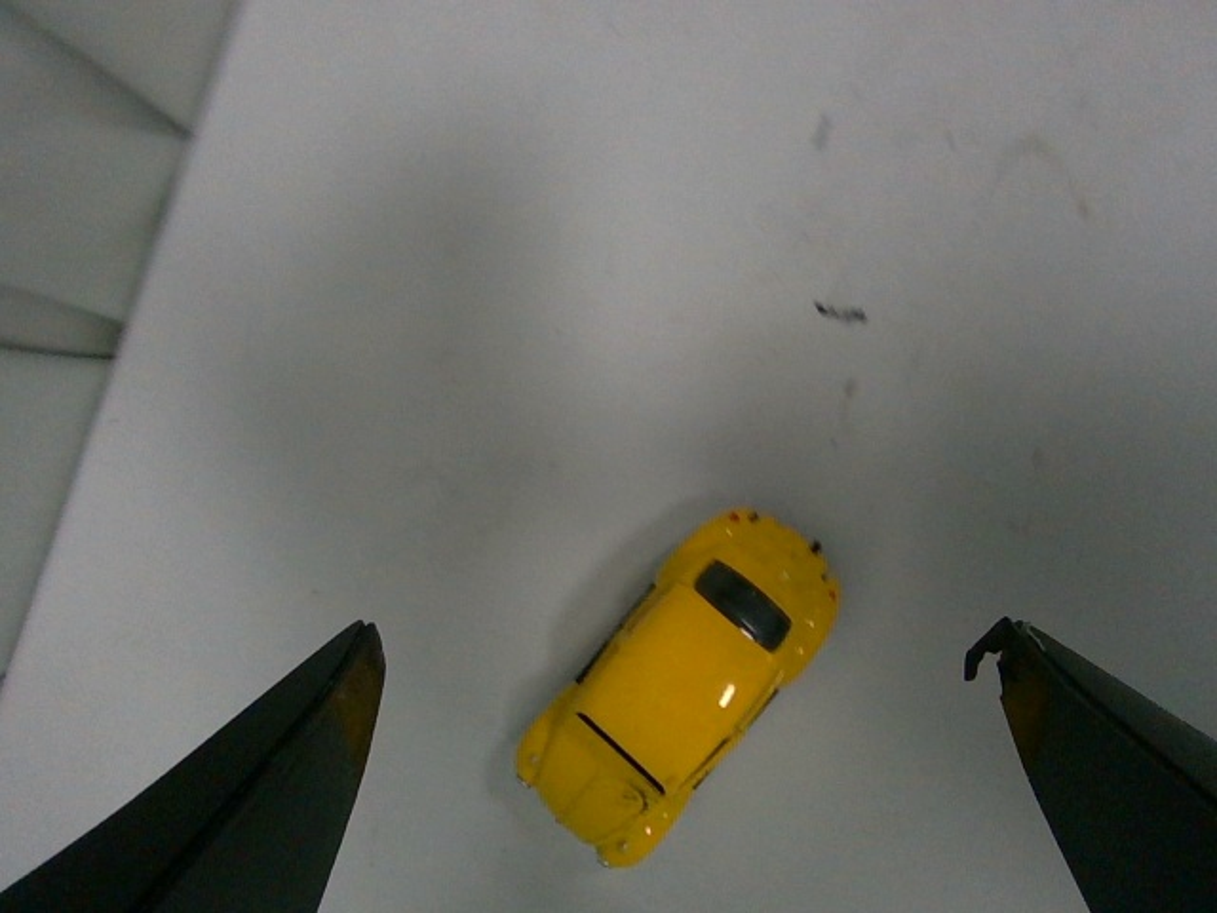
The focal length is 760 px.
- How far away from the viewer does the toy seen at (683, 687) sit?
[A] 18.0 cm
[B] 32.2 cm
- A
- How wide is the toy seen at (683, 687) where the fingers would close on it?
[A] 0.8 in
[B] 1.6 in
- B
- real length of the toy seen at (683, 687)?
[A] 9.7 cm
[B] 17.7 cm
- A
